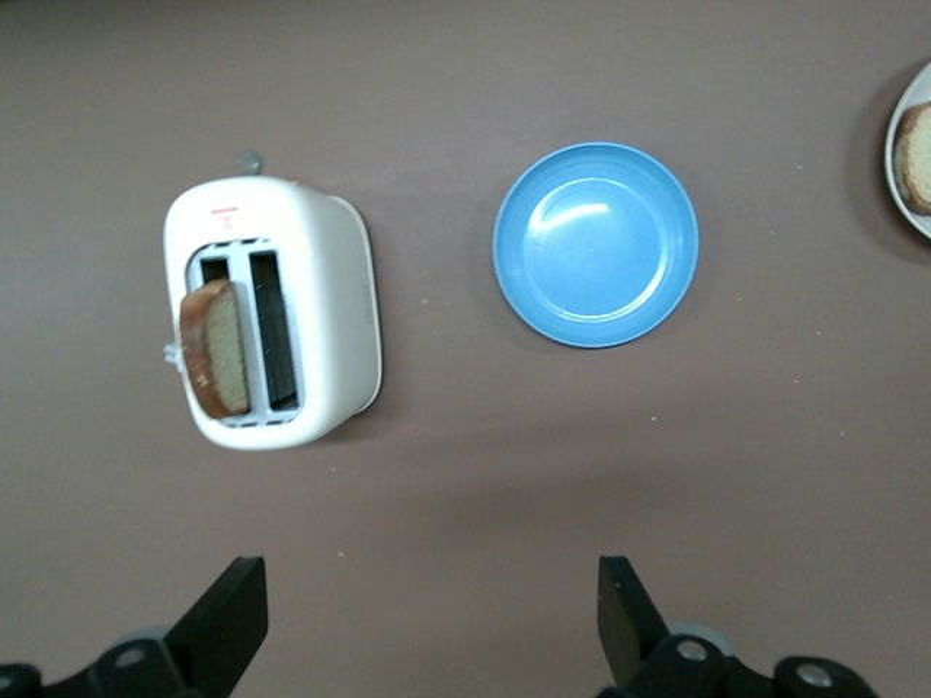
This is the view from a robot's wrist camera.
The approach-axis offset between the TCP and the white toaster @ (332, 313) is 30 cm.
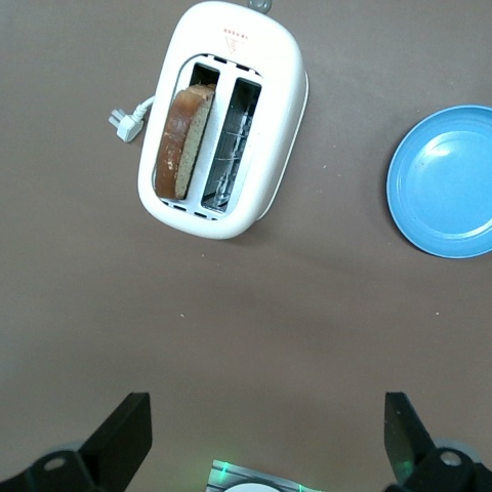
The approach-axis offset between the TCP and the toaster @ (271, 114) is 23 cm.
